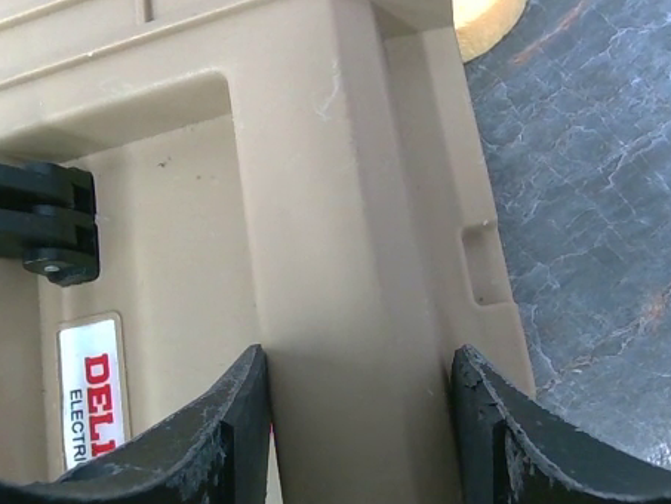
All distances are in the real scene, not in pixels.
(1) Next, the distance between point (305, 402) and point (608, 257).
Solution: About 236 millimetres.
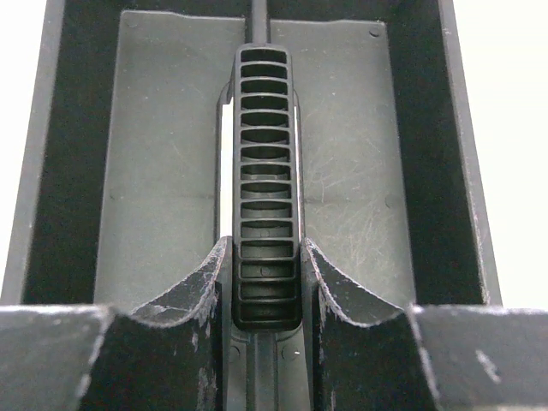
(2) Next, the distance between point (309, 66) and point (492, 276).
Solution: About 155 millimetres.
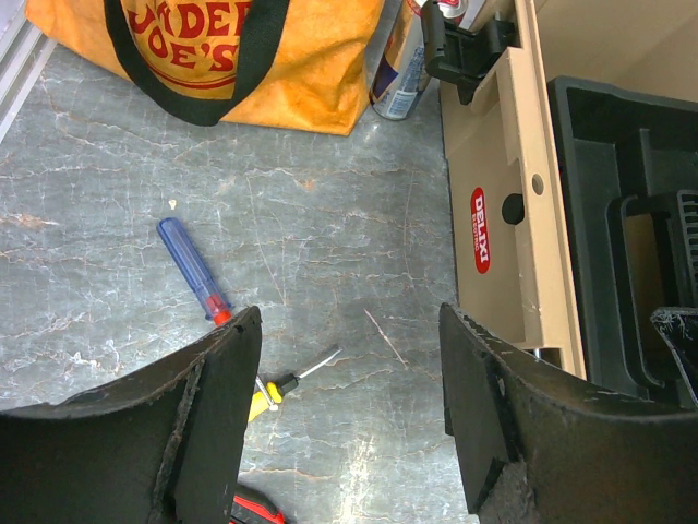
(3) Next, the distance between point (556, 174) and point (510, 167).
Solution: About 53 millimetres.
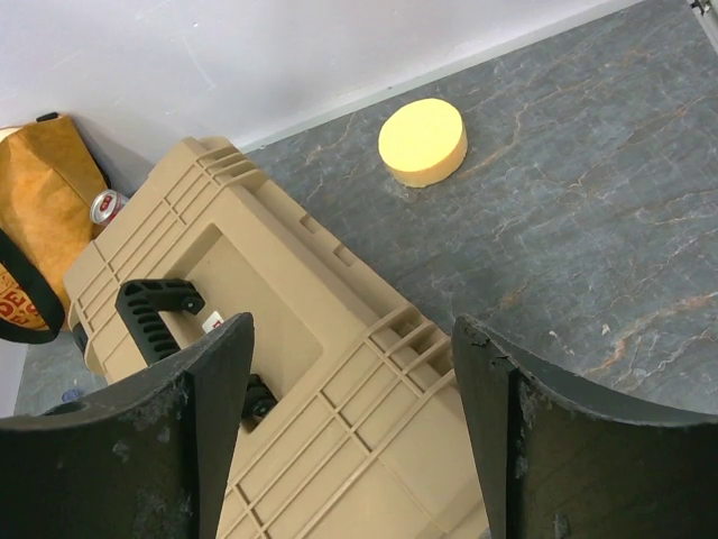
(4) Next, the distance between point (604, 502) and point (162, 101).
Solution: About 742 millimetres.
